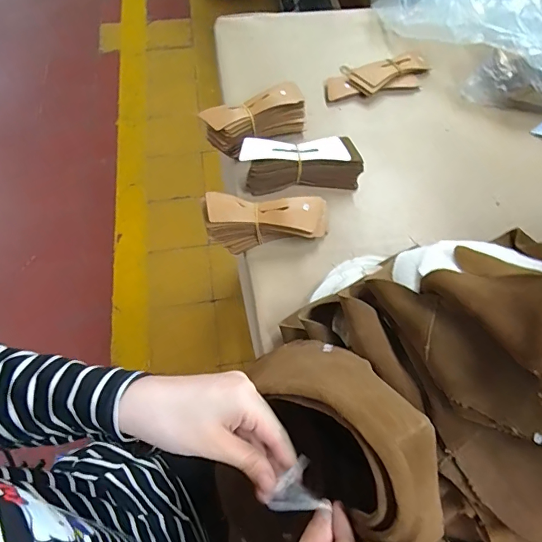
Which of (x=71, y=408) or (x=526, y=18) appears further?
(x=526, y=18)

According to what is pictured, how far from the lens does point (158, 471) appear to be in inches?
18.42

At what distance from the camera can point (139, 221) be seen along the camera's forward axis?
4.496 ft

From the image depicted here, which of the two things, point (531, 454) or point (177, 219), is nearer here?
point (531, 454)

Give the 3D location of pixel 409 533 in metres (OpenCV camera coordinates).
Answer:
(0.082, 0.156, 0.255)

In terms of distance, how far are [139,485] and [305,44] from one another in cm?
64.7

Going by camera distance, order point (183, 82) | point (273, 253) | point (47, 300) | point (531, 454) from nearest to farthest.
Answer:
point (531, 454) < point (273, 253) < point (47, 300) < point (183, 82)

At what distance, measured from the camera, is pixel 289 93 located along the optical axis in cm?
55.3

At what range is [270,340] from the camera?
453 millimetres

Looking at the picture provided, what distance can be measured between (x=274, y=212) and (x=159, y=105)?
1.273m

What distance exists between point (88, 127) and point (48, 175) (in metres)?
0.226

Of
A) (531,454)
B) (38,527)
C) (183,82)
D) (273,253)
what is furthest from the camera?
(183,82)

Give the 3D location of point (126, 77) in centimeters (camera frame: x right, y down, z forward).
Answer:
(-52.0, -69.7, 155.1)

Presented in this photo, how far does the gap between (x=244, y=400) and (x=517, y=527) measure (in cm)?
19.5

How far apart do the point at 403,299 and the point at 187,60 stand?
5.110 ft

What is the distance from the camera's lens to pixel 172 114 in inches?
60.89

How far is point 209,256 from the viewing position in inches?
51.62

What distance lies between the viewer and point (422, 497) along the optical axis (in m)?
0.263

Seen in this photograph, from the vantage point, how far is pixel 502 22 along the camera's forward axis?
1.809 ft

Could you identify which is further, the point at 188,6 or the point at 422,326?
the point at 188,6

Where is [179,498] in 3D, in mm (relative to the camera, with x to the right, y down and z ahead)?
(-97, 241, 457)

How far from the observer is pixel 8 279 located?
1305 millimetres
